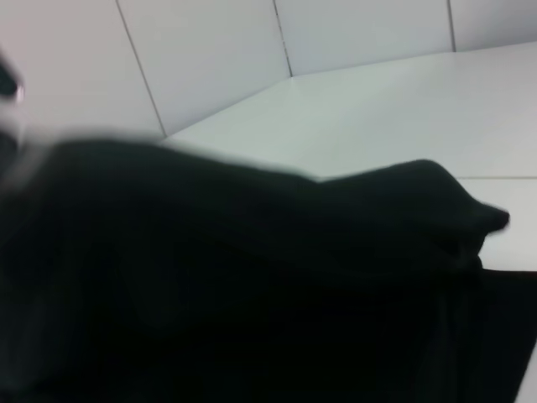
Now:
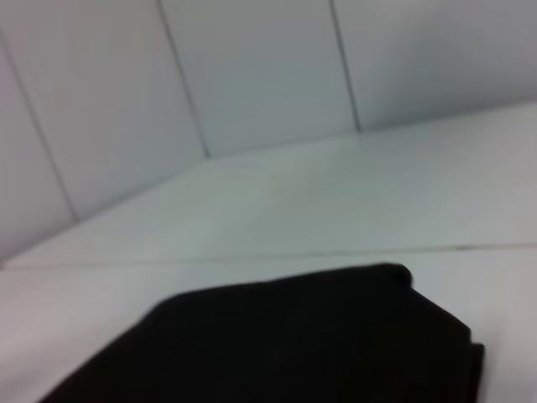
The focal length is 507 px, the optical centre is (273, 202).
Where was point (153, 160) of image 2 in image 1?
[238, 78]
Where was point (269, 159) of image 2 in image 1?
[354, 81]
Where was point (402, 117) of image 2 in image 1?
[503, 41]
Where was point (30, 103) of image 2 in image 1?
[125, 16]
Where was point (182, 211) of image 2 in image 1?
[263, 131]
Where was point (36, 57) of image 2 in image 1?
out of view
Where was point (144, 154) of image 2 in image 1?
[229, 72]
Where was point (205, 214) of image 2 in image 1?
[285, 135]
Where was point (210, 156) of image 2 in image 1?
[293, 75]
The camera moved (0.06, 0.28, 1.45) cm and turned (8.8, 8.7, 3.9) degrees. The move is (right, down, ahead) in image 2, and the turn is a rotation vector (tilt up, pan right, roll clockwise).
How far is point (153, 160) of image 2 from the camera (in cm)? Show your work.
Match in image 1: (238, 78)
Lens distortion: small
With the camera's turn undone = (238, 78) rotated by (-8.8, -8.7, -3.9) degrees = (155, 162)
Disparity in x = 155 - 153 = 2 px, too small to triangulate
Depth: about 113.8 cm
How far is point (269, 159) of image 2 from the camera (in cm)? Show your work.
Match in image 1: (354, 81)
Lens distortion: small
With the camera's turn undone = (354, 81) rotated by (-8.8, -8.7, -3.9) degrees = (270, 160)
Disparity in x = 270 - 269 = 1 px, too small to triangulate
Depth: about 107.2 cm
